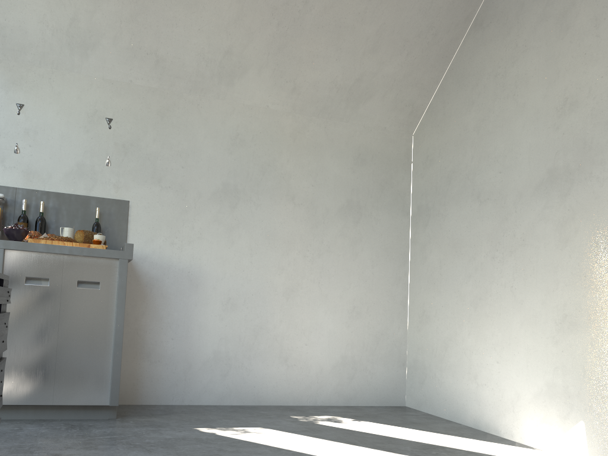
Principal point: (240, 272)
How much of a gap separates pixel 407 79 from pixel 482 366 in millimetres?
2311

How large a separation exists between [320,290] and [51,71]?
2.59m

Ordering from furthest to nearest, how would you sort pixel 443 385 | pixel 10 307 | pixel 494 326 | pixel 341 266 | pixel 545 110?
pixel 341 266, pixel 443 385, pixel 494 326, pixel 545 110, pixel 10 307

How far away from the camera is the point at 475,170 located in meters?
3.81

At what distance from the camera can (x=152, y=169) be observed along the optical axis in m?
3.88

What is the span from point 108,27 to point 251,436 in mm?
2857

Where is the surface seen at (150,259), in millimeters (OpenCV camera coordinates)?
(-659, -97, 3839)

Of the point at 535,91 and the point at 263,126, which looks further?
the point at 263,126

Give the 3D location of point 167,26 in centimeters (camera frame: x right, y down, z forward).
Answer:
(-49, -172, 363)

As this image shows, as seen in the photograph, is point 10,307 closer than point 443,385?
Yes

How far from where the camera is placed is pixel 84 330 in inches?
124

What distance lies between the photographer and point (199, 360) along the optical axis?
3.91 metres

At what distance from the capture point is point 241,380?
157 inches

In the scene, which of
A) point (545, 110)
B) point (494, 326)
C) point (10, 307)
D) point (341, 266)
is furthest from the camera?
point (341, 266)

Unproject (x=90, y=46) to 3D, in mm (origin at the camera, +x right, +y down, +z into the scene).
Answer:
(-1030, -1583, 3642)

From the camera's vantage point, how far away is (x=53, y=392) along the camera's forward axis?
3.08 meters

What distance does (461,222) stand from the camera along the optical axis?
154 inches

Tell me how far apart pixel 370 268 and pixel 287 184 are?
995 millimetres

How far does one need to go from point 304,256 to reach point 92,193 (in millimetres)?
1706

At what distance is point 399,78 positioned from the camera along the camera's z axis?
4.18 meters

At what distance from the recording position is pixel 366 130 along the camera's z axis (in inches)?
175

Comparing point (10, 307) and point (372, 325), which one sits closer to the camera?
point (10, 307)

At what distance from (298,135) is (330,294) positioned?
1332mm
